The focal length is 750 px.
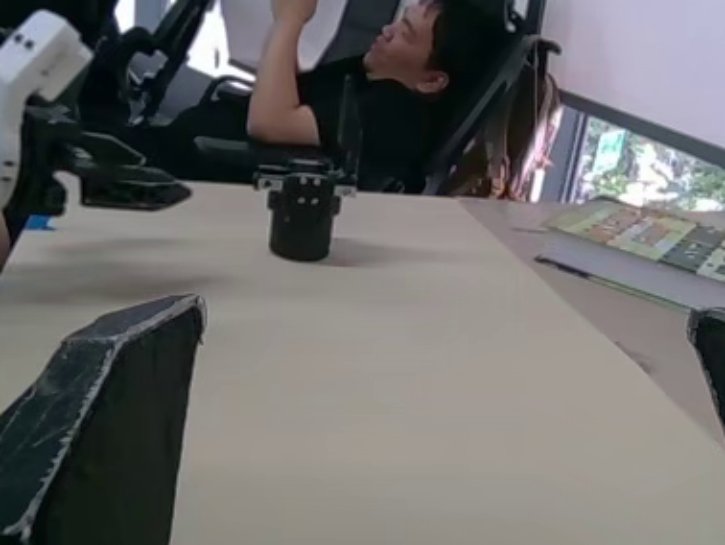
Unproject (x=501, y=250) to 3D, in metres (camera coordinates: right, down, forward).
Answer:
(0.122, -0.019, 0.654)

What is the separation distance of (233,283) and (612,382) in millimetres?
254

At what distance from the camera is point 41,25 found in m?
0.489

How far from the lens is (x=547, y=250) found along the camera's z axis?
635mm

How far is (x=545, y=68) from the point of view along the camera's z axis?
55.02 inches

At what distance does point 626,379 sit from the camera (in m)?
0.456

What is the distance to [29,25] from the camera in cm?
49.0

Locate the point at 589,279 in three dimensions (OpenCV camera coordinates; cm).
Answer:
(18.9, 0.6, 61.4)

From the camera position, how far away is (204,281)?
505mm

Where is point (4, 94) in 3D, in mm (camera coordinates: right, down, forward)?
(-218, -108, 465)

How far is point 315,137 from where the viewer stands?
50.24 inches

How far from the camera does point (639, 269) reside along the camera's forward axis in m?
0.589

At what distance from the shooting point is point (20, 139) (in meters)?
0.477
